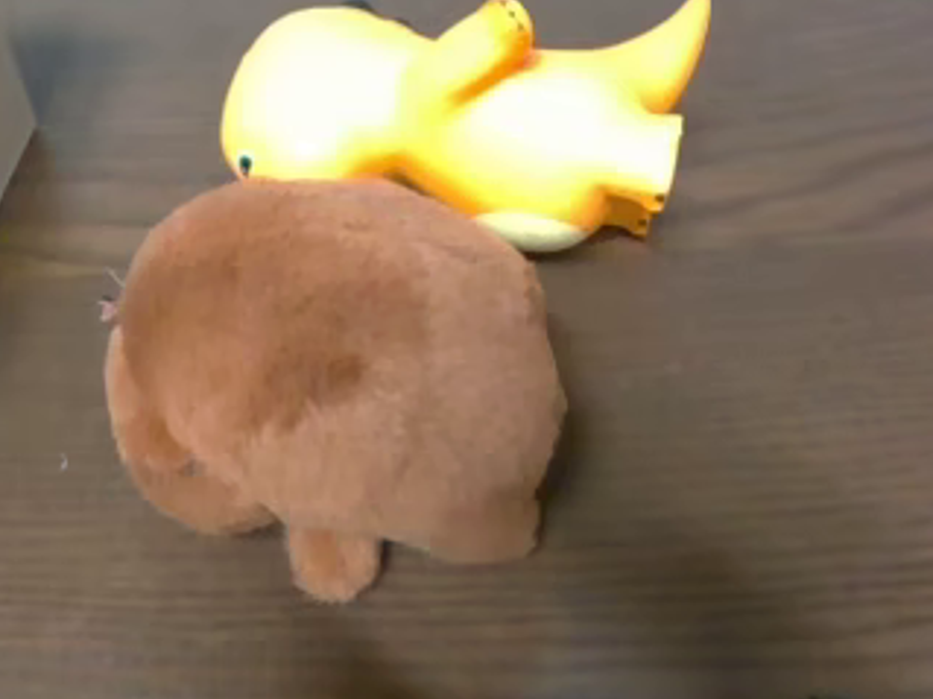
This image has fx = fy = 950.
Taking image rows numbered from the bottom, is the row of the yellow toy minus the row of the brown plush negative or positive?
positive
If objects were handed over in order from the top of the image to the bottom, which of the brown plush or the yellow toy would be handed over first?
the yellow toy
